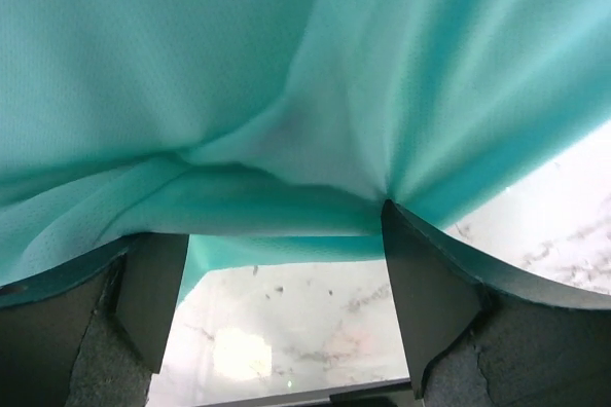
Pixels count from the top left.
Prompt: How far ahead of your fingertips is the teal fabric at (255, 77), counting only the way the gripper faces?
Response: 15 mm.

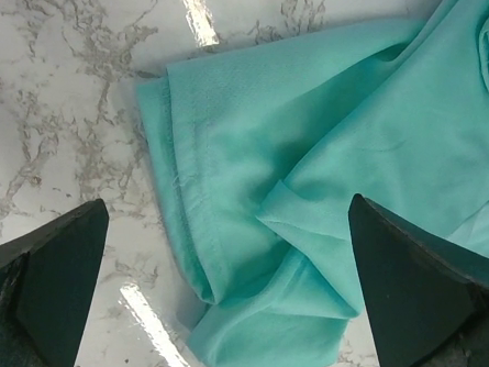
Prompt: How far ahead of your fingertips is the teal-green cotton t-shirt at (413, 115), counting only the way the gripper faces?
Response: 77 mm.

